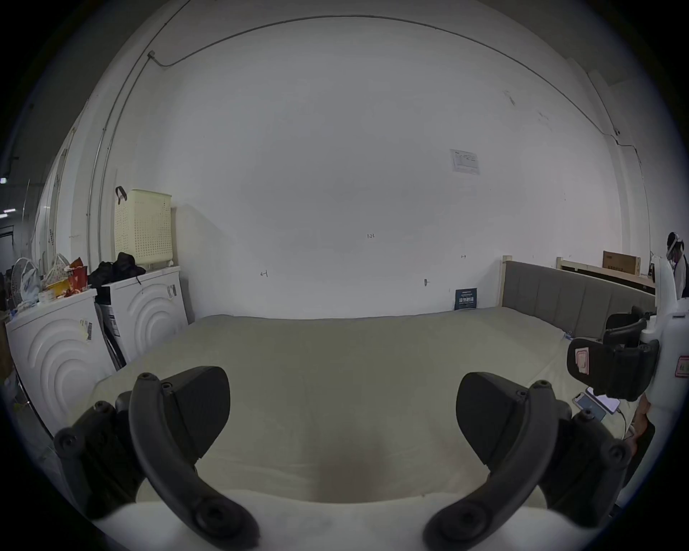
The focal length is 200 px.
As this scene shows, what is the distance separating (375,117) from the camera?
3.337 feet

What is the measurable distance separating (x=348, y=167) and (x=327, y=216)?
32.0cm

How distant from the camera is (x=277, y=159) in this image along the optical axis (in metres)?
1.060

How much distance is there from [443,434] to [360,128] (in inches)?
57.18

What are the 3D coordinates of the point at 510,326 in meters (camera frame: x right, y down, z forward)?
(0.827, 0.254, 0.784)

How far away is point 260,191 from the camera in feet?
3.578

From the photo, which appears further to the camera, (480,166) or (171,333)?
(480,166)

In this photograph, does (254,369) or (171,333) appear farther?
(171,333)

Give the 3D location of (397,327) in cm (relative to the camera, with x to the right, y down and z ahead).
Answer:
(26.4, 25.6, 97.8)

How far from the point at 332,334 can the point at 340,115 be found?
4.200 feet

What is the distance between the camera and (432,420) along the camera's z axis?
15.31 inches

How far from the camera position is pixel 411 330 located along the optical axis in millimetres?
925

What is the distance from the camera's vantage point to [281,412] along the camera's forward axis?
17.30 inches

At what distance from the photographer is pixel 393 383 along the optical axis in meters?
0.555

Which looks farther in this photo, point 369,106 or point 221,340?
point 369,106

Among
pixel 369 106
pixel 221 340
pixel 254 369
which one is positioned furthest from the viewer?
pixel 369 106

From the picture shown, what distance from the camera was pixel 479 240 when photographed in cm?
113.6

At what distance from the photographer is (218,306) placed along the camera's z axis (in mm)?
1197

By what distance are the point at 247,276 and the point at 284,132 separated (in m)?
0.932

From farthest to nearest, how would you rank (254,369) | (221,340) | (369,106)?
1. (369,106)
2. (221,340)
3. (254,369)

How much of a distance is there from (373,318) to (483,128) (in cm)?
158.4

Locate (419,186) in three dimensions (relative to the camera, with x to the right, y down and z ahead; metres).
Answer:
(0.445, -0.536, 1.090)

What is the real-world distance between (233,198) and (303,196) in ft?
1.508
